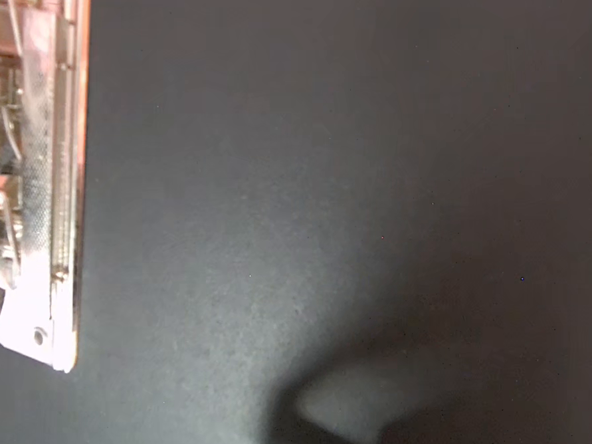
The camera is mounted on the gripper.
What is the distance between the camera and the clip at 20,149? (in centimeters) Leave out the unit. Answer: 11.0
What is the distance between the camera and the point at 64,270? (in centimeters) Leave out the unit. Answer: 11.4
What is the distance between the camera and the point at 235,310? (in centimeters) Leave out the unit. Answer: 10.2
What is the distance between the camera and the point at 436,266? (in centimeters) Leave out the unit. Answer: 8.7
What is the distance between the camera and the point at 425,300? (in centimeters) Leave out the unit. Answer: 8.9
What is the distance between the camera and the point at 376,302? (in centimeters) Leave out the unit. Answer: 9.2
